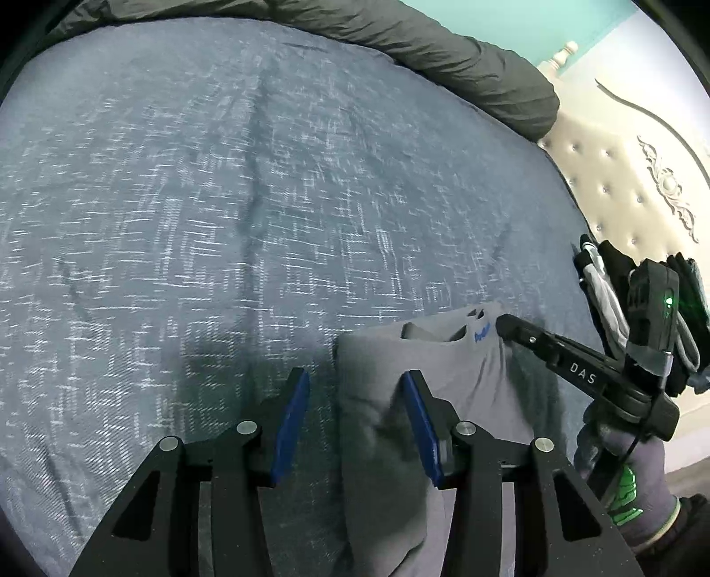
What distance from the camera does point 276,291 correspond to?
0.390 ft

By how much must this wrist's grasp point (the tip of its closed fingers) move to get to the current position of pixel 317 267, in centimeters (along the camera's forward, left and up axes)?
(0.5, 2.1, 5.1)

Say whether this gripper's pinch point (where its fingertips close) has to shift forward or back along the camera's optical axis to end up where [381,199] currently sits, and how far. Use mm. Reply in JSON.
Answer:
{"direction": "forward", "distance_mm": 54}

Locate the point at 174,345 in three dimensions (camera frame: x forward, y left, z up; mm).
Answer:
(87, 72, -18)

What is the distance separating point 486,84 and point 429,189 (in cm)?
60.0

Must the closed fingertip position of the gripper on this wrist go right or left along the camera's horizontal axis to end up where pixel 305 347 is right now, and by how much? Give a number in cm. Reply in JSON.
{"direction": "left", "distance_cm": 2.3}

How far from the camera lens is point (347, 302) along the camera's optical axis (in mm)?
136

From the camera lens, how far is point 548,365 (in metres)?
0.157

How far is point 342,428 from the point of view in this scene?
112 mm

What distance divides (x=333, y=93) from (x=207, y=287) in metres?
0.261

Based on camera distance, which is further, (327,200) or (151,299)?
(327,200)

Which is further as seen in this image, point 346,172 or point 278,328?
point 346,172

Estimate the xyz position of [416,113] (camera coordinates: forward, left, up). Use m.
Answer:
(0.321, -0.083, 0.272)

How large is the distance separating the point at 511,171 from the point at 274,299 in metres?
0.530

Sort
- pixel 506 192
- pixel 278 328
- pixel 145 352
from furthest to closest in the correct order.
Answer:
1. pixel 506 192
2. pixel 278 328
3. pixel 145 352

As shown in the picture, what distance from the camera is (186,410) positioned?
0.265 ft

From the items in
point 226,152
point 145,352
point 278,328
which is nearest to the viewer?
point 145,352

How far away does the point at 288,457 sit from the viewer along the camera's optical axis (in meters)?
0.072

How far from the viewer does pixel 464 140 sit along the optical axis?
1.227 ft

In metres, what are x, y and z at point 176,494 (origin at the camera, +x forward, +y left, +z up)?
(0.043, 0.047, -0.049)

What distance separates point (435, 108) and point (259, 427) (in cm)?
51.9

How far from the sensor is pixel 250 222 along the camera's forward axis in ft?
0.411

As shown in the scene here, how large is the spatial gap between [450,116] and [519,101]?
411mm

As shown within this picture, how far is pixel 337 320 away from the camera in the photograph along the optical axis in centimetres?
12.9

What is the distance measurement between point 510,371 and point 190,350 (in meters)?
0.206

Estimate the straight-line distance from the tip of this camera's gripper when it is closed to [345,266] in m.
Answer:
0.055
